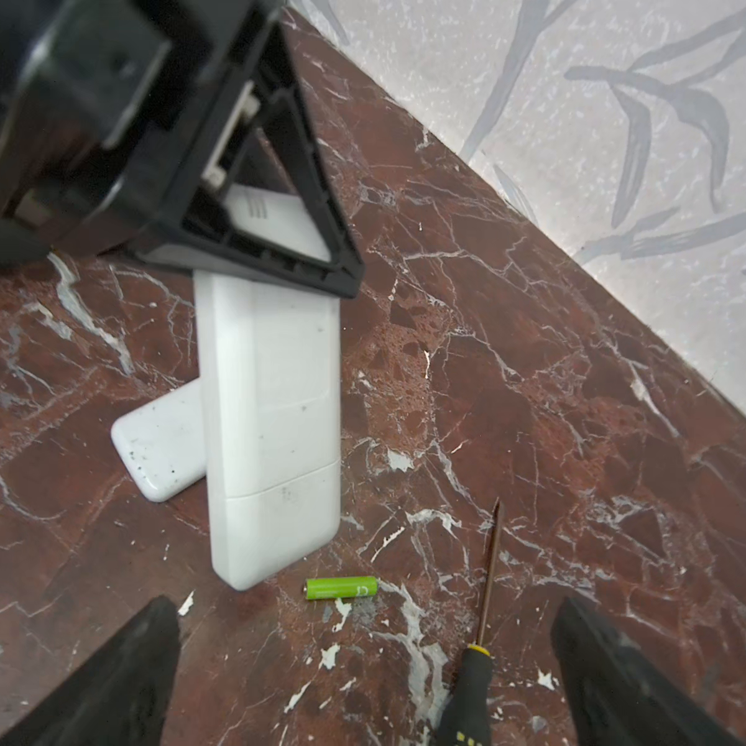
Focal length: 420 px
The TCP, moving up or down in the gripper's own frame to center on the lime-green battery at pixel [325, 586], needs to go 124 mm down.
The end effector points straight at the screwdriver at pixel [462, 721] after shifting 55 mm to the right and 165 mm down.
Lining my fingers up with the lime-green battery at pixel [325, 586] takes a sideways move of 19 mm to the left.
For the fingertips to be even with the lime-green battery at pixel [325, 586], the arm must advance 106 mm.
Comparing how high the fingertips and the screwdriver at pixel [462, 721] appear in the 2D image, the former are higher.
